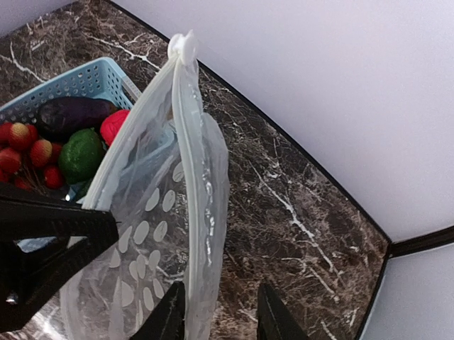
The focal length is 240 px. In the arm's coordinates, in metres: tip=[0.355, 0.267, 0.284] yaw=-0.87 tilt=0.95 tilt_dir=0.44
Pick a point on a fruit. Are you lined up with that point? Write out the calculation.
Fruit: at (41, 148)
Going straight down, the gripper lands at: (159, 284)
Gap right in the image ≈ -0.194 m
Gap up in the image ≈ 0.156 m
Image right, in the arm's axes = (cos(yaw), sin(yaw)) = (cos(-0.87), sin(-0.87)) = (0.645, -0.764)
Image up, in the arm's axes = (-sin(yaw), cos(yaw)) = (0.764, 0.645)
Move = gap right * image right + gap up * image up = -0.194 * (0.645, -0.764) + 0.156 * (0.764, 0.645) = (-0.006, 0.249) m
Goal = tip + move = (0.355, 0.267) + (-0.006, 0.249) = (0.349, 0.516) m
Distance to move = sqrt((-0.006)^2 + 0.249^2) = 0.249 m
Lined up (within 0.02 m)? 0.249 >= 0.02, so no
